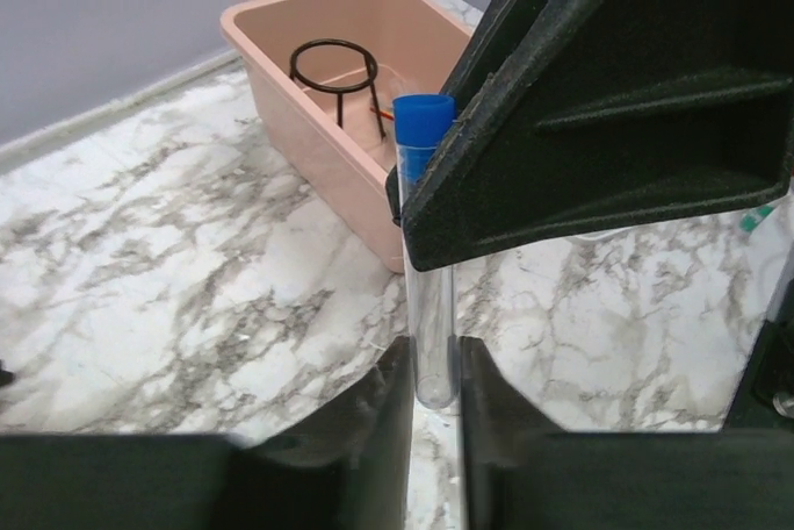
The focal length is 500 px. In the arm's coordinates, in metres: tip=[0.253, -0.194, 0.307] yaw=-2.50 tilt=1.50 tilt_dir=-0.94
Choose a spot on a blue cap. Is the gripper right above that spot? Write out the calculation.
Blue cap: at (424, 110)
Where the gripper would land: (439, 348)
Offset right in the picture ≈ -0.012 m
Offset up in the picture ≈ 0.017 m
Picture right, in the arm's axes = (cos(yaw), sin(yaw)) = (cos(-2.50), sin(-2.50)) = (-0.801, -0.598)
Picture up, in the arm's axes = (-sin(yaw), cos(yaw)) = (0.598, -0.801)
Move = offset right × picture right + offset up × picture up = -0.012 × (-0.801, -0.598) + 0.017 × (0.598, -0.801) = (0.020, -0.006) m
New position = tip + move = (0.253, -0.194) + (0.020, -0.006) = (0.273, -0.200) m
Length of the move = √(0.020² + (-0.006)²) = 0.021 m
Lined up (within 0.02 m)? 0.021 ≥ 0.02, so no
